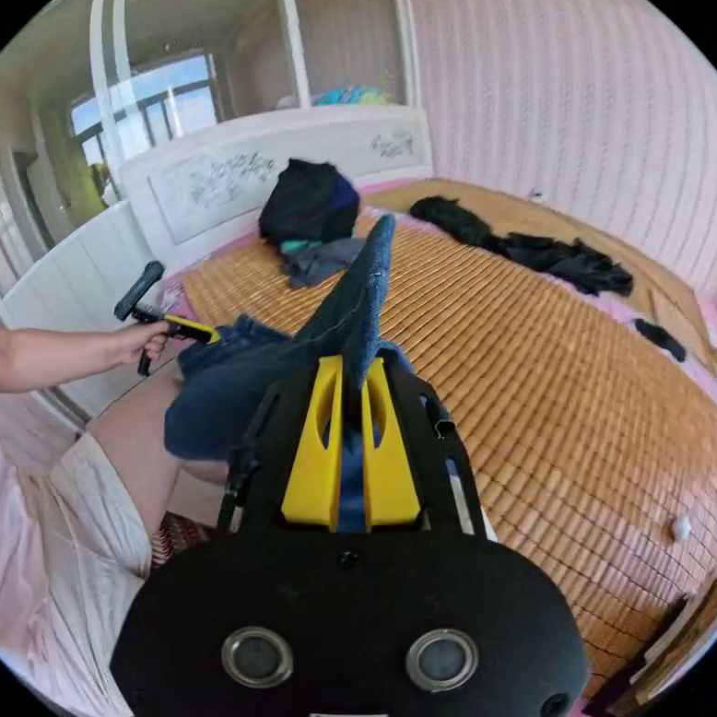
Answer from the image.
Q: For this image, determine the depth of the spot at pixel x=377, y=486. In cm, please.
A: 6.5 centimeters
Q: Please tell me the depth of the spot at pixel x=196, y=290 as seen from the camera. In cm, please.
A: 76.2 centimeters
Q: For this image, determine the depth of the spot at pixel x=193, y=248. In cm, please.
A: 91.7 centimeters
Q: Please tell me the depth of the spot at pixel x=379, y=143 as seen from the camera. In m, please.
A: 1.193 meters
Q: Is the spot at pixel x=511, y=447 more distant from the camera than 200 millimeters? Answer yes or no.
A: Yes
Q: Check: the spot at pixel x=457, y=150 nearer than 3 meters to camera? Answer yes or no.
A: Yes
